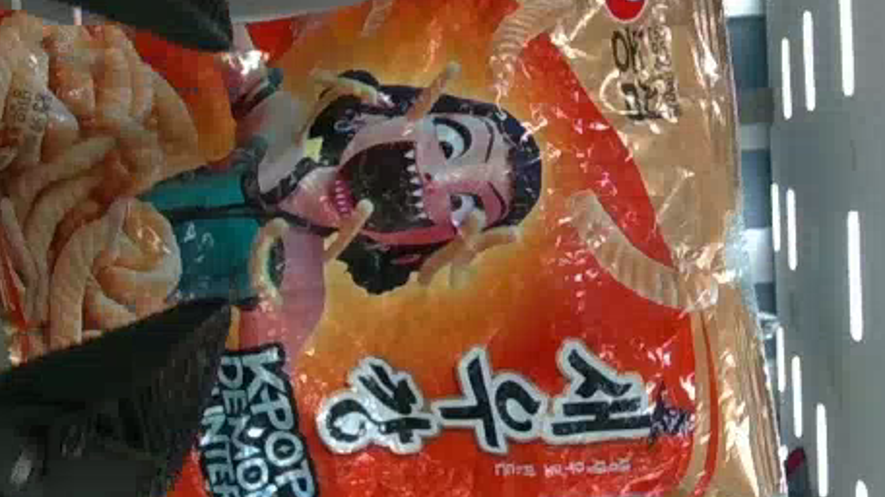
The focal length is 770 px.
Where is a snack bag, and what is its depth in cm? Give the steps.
Location: (462, 220)
Endpoints: (51, 282), (737, 196)
Span in the image = √((737 − 51)² + (282 − 196)²) = 691 px
Physical span ≈ 18.0 cm
Depth = focal length × physical span / span in the image = 770 × 18.0 / 691 = 20.1 cm
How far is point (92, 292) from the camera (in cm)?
19.2
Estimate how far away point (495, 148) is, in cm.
19.4
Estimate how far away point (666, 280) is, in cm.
20.0
